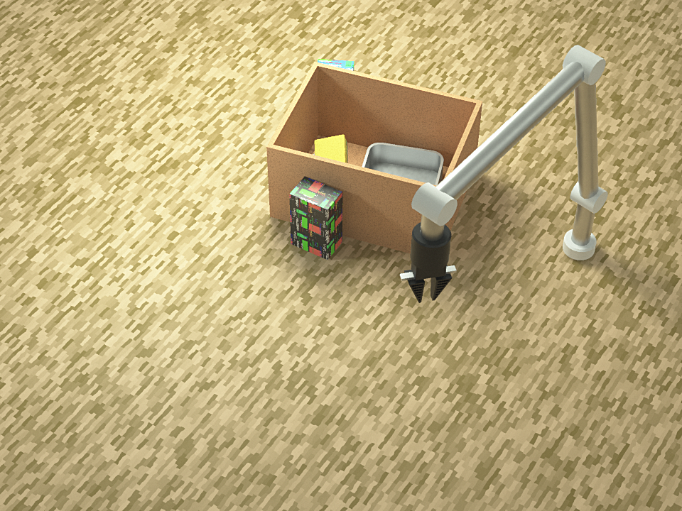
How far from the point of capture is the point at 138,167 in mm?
3262

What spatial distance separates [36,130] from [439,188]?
1.312 m

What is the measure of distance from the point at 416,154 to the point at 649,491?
3.209ft

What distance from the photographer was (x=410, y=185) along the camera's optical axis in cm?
292.6

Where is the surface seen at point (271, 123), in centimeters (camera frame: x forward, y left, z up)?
(336.5, 16.8, 32.2)

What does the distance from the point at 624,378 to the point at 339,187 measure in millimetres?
727

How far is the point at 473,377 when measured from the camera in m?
2.853

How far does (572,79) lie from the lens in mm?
2543

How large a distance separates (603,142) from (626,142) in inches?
2.22

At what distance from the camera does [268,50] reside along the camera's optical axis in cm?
354.9

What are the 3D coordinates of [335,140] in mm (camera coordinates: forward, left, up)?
(3154, 12, 261)

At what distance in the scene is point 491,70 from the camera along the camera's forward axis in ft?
11.478

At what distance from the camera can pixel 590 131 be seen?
273.0 centimetres

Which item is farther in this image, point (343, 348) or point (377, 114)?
point (377, 114)

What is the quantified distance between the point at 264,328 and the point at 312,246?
0.238 metres

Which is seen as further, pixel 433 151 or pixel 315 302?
pixel 433 151

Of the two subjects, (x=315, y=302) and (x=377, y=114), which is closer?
(x=315, y=302)

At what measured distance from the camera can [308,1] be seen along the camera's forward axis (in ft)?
12.080

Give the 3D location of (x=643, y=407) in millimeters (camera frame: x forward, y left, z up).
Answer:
(2806, -612, -307)

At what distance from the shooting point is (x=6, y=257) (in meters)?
3.071

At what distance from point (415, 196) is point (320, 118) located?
92.8 cm
